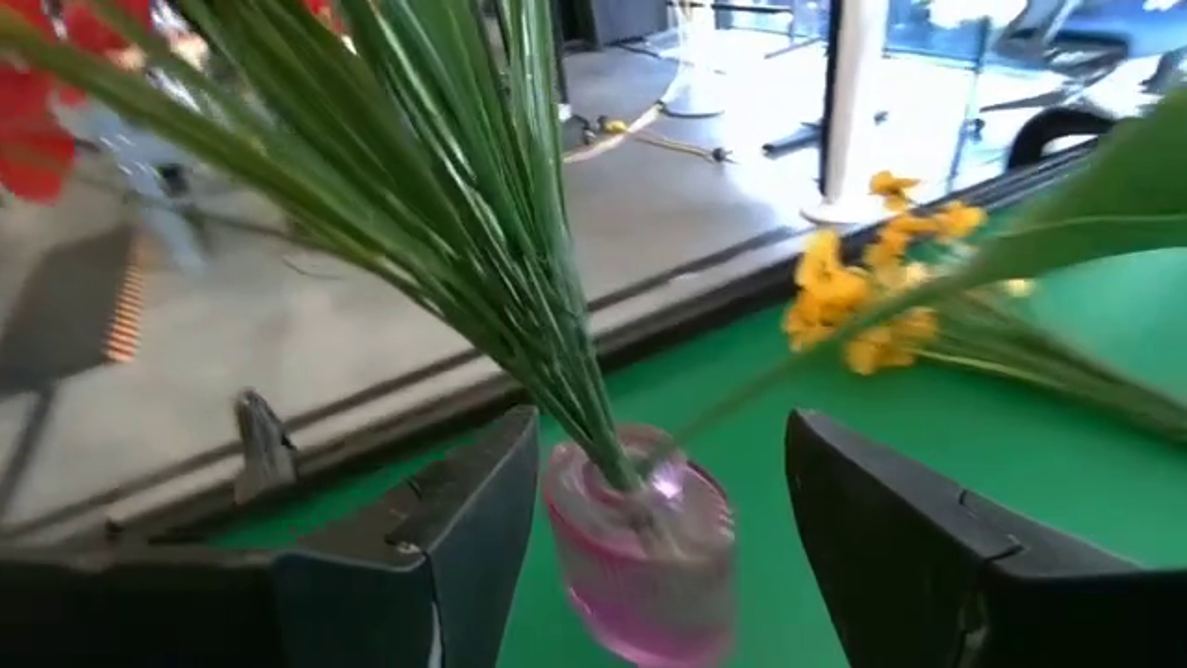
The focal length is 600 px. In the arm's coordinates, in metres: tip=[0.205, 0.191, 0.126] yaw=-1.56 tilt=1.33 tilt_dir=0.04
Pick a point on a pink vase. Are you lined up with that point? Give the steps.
Pink vase: at (640, 540)
Where the gripper would land if lowered straight down: below the image
Error right in the image ≈ -0.006 m
Error up in the image ≈ 0.020 m
Image right, in the arm's axes = (cos(yaw), sin(yaw)) = (cos(-1.56), sin(-1.56)) = (0.011, -1.000)
Image up, in the arm's axes = (-sin(yaw), cos(yaw)) = (1.000, 0.011)
Move = error right · image right + error up · image up = -0.006 · (0.011, -1.000) + 0.020 · (1.000, 0.011) = (0.020, 0.006) m
Goal = tip + move = (0.205, 0.191) + (0.020, 0.006) = (0.225, 0.197) m
Length of the move = √(0.020² + 0.006²) = 0.021 m
Lined up (within 0.02 m)? 0.021 ≥ 0.02, so no
